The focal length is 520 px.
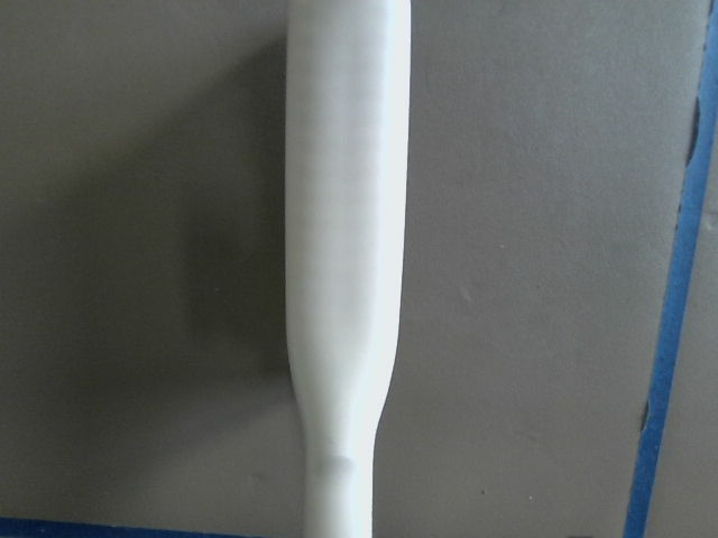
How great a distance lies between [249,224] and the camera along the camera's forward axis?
0.750 feet

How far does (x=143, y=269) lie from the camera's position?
231 mm

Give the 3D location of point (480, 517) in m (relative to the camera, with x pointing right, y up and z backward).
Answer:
(0.058, -0.121, -0.250)

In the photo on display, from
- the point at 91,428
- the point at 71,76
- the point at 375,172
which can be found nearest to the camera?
the point at 375,172

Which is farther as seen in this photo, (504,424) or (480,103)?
(504,424)

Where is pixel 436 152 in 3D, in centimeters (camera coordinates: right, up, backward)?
(3.3, 5.0, -22.6)

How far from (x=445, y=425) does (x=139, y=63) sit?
21.0 cm

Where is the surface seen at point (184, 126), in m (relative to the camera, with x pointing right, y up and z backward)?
(-0.075, 0.061, -0.223)

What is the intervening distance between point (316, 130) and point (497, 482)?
186 mm

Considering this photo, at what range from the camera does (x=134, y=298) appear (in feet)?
0.762

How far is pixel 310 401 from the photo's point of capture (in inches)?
6.95

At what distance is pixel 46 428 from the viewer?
24.0 centimetres

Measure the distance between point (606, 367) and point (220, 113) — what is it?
0.208 m

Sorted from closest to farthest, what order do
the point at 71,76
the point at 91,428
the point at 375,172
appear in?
the point at 375,172
the point at 71,76
the point at 91,428

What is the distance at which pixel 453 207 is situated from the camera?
229 millimetres

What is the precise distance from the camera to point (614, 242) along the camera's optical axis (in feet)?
0.764

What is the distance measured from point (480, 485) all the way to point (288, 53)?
20.8 cm

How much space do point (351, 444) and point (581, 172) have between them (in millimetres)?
153

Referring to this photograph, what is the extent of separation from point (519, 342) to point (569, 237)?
0.053 m

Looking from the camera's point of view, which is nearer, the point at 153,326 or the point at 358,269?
the point at 358,269

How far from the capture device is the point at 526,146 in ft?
0.742

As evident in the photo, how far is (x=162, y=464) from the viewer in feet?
0.798

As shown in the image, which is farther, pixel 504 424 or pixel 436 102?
pixel 504 424
